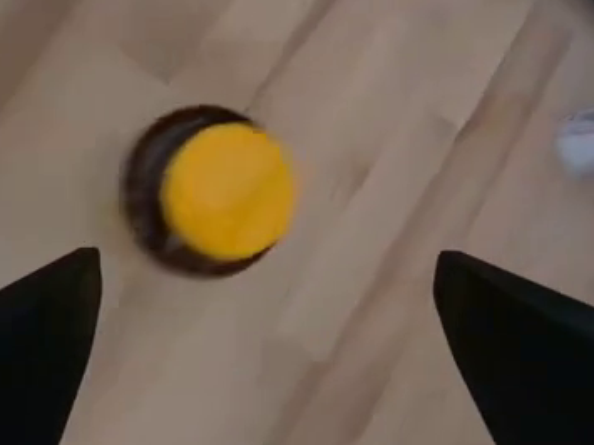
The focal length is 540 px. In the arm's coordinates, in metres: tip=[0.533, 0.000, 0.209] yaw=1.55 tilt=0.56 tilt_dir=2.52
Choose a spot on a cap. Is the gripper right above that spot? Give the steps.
Cap: at (223, 193)
Where the gripper would land: (171, 263)
Offset right in the image ≈ 0.011 m
Offset up in the image ≈ 0.024 m
Image right, in the arm's axes = (cos(yaw), sin(yaw)) = (cos(1.55), sin(1.55)) = (0.021, 1.000)
Image up, in the arm's axes = (-sin(yaw), cos(yaw)) = (-1.000, 0.021)
Move = offset right * image right + offset up * image up = 0.011 * (0.021, 1.000) + 0.024 * (-1.000, 0.021) = (-0.024, 0.012) m
Target = tip + move = (0.533, 0.000) + (-0.024, 0.012) = (0.509, 0.012) m
Length of the move = sqrt((-0.024)^2 + 0.012^2) = 0.027 m
Lined up (within 0.02 m)? 0.027 >= 0.02, so no
